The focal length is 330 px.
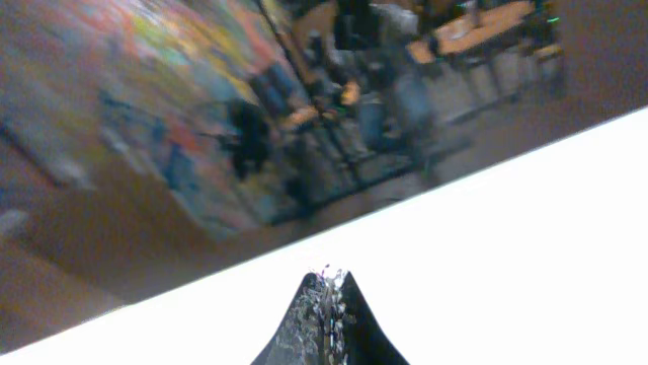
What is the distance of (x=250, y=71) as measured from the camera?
2.051 m

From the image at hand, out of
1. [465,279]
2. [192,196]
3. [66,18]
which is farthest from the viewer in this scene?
[192,196]

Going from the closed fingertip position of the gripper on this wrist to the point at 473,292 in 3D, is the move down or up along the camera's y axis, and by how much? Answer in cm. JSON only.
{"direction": "down", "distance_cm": 11.5}

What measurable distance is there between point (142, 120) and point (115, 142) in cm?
19.4

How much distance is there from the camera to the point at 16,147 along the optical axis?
171.3 cm

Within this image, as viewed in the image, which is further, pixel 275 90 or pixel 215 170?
pixel 215 170

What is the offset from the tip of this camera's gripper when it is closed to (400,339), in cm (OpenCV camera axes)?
(11.4, 19.1, 37.3)

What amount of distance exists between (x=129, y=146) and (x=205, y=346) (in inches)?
68.23

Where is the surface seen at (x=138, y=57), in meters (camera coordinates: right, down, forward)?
(-1.029, -0.696, 1.836)

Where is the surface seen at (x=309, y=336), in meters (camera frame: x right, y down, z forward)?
(-0.002, 0.032, 0.067)

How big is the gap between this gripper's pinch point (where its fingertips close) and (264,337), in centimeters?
47.2

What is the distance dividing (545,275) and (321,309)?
1.485ft

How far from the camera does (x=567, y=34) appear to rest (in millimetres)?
1014

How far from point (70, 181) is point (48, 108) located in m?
0.402

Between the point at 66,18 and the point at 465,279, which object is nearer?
the point at 465,279

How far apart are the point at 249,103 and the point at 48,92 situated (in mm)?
1047

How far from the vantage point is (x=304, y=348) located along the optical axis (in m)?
0.063

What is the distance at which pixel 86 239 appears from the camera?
1.881 m

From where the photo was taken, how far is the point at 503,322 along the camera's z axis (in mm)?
439

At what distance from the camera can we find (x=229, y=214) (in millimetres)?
2228

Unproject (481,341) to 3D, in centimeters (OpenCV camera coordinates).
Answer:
(22.0, 21.9, 44.6)

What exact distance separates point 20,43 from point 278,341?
7.395 ft

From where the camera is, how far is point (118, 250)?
196.5 cm

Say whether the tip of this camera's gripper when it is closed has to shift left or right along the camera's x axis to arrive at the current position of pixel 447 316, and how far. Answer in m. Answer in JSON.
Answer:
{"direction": "right", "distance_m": 0.174}

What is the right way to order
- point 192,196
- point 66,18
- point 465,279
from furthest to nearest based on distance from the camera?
point 192,196 > point 66,18 > point 465,279

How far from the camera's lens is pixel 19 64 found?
163.5cm

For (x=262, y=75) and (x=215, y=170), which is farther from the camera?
(x=215, y=170)
